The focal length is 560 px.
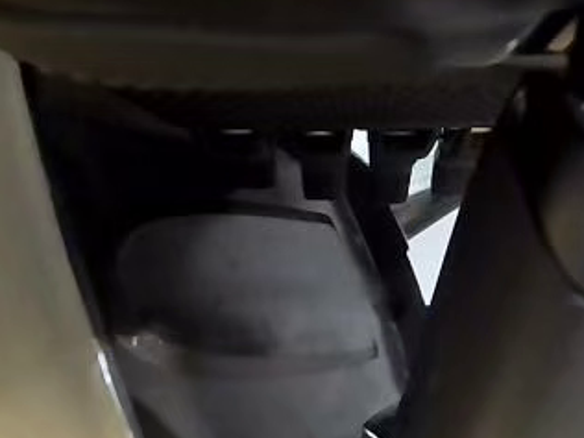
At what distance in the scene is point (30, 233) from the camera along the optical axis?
0.071 meters

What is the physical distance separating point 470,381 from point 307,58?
0.038 metres

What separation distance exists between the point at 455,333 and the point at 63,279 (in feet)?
0.153

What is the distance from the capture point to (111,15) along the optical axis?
0.055 m

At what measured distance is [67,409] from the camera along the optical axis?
0.249 feet

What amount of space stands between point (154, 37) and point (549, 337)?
48 millimetres

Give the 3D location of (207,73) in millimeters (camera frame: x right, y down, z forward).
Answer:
(-8, -15, 61)

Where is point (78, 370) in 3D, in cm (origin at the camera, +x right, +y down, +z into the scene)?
(-2.6, 1.9, 7.3)

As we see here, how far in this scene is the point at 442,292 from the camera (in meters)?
0.064

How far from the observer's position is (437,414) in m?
0.064

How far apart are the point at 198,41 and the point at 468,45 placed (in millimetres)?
26

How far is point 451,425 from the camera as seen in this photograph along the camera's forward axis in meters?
0.061

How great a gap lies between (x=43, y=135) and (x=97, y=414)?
0.035 meters

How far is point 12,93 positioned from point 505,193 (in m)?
0.057

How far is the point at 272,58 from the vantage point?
0.189 ft

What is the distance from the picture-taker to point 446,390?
62mm

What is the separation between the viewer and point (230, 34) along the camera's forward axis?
0.179 feet

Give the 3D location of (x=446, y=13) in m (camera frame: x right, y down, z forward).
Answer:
(0.014, -0.018, 0.049)
